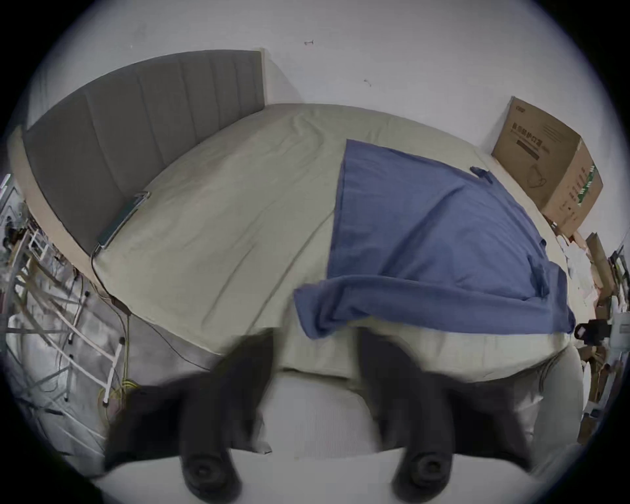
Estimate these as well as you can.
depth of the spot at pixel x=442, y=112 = 27.4 inches.
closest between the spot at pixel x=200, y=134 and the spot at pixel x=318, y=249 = The spot at pixel x=318, y=249.
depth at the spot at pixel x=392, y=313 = 6.4 inches.
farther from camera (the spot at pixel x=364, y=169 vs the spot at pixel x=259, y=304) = The spot at pixel x=364, y=169.
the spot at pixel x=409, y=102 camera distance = 28.5 inches.
